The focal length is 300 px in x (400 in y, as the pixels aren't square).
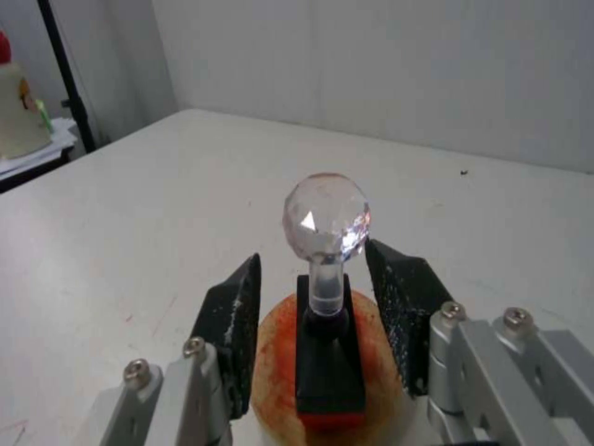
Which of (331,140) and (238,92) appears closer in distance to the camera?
(331,140)

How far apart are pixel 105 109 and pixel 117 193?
2.098 ft

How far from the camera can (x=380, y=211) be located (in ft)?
0.745

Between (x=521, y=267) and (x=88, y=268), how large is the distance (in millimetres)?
287

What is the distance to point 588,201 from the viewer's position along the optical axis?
0.659 ft

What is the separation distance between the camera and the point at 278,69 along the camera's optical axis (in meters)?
0.361

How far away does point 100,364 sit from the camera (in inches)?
6.17

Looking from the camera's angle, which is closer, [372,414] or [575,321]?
[372,414]

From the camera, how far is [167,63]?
53.0 cm

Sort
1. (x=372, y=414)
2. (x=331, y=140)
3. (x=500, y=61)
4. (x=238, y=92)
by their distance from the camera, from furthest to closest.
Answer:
1. (x=238, y=92)
2. (x=331, y=140)
3. (x=500, y=61)
4. (x=372, y=414)

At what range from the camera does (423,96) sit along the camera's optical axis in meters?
0.264

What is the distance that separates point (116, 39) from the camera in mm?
647

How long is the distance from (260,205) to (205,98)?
0.295m

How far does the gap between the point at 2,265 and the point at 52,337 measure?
4.40 inches

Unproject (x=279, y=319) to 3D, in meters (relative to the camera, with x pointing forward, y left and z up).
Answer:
(0.140, 0.009, -0.033)

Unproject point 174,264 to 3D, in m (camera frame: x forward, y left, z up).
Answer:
(0.210, 0.087, -0.021)

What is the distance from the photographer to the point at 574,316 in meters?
0.146
